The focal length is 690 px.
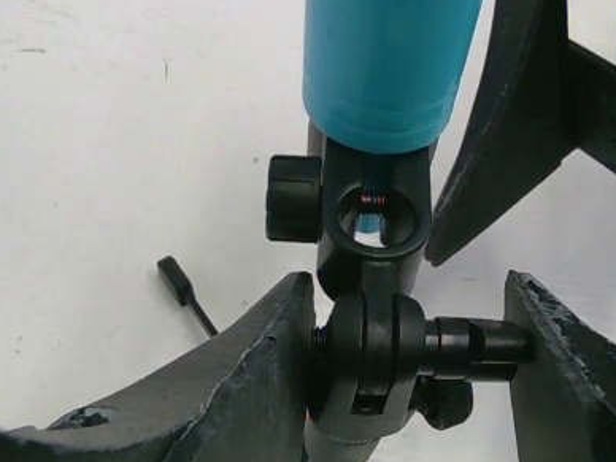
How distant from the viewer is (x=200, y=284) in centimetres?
33.2

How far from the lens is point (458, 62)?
12.4cm

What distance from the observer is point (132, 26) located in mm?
402

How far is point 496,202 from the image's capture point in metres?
0.252

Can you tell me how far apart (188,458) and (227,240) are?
0.280 meters

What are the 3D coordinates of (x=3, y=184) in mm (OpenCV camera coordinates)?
(-143, -23, 350)

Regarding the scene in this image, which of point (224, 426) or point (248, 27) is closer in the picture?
point (224, 426)

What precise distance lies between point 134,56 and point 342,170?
287mm

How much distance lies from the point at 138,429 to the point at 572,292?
12.26 inches

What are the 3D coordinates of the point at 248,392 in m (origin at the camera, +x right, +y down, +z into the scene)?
(-0.007, 0.020, 0.088)

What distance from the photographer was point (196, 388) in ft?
0.284

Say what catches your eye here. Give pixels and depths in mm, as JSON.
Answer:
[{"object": "side knob", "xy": [489, 342], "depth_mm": 122}]

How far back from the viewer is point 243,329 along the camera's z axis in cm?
11.1

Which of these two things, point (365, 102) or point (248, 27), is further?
point (248, 27)

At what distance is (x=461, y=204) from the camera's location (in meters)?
0.242

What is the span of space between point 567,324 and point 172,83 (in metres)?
0.319

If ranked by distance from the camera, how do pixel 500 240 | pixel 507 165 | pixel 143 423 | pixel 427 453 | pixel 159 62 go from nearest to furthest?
pixel 143 423 → pixel 507 165 → pixel 427 453 → pixel 500 240 → pixel 159 62

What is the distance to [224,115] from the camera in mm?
378
